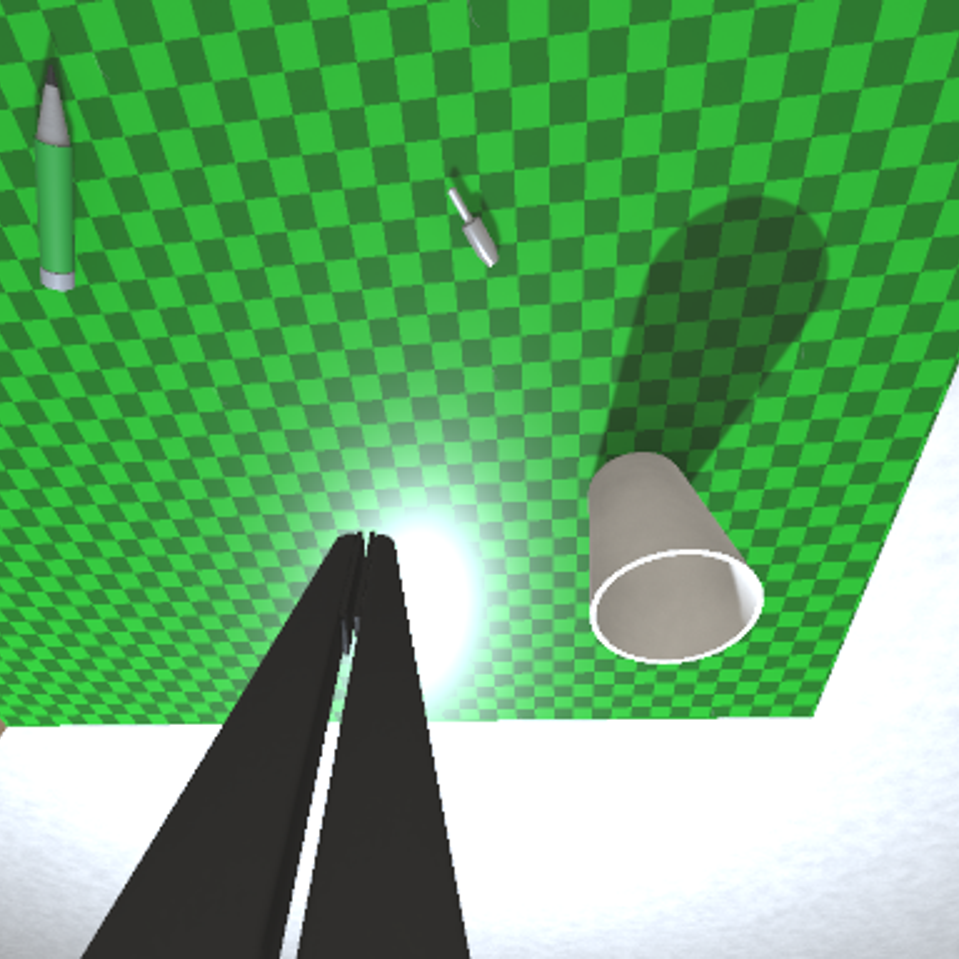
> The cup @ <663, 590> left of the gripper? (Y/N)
N
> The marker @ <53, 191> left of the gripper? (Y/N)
Y
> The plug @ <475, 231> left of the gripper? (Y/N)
N
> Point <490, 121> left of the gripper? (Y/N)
N
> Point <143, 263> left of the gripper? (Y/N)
Y
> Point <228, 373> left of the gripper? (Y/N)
Y
